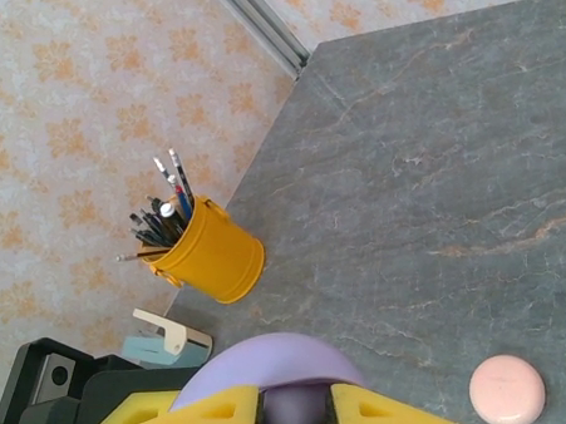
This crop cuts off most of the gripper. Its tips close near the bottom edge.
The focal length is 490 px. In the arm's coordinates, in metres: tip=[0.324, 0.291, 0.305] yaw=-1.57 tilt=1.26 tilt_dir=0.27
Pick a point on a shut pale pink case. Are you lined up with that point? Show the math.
Shut pale pink case: pixel (508, 393)
Spot straight below the gripper: (300, 408)
Gap right in the image ≈ -0.034 m, after correcting for the viewing angle (in raw pixels, the point is right of the landing spot)
Gap up in the image ≈ 0.092 m
Image right, in the arm's axes = (cos(yaw), sin(yaw)) = (cos(-1.57), sin(-1.57)) = (0.001, -1.000)
Image up, in the arm's axes = (-sin(yaw), cos(yaw)) = (1.000, 0.001)
Move = gap right * image right + gap up * image up = -0.034 * (0.001, -1.000) + 0.092 * (1.000, 0.001) = (0.092, 0.034) m
Goal = tip + move = (0.324, 0.291) + (0.092, 0.034) = (0.416, 0.325) m
Length of the move = sqrt(0.092^2 + 0.034^2) = 0.098 m
Lined up (within 0.02 m)? 0.098 >= 0.02, so no
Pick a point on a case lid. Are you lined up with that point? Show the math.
Case lid: pixel (269, 361)
Spot straight below the gripper: (300, 408)
Gap right in the image ≈ -0.003 m
Gap up in the image ≈ 0.008 m
Image right, in the arm's axes = (cos(yaw), sin(yaw)) = (cos(-1.57), sin(-1.57)) = (0.001, -1.000)
Image up, in the arm's axes = (-sin(yaw), cos(yaw)) = (1.000, 0.001)
Move = gap right * image right + gap up * image up = -0.003 * (0.001, -1.000) + 0.008 * (1.000, 0.001) = (0.008, 0.003) m
Goal = tip + move = (0.324, 0.291) + (0.008, 0.003) = (0.332, 0.294) m
Length of the move = sqrt(0.008^2 + 0.003^2) = 0.009 m
Lined up (within 0.02 m)? 0.009 < 0.02, so yes
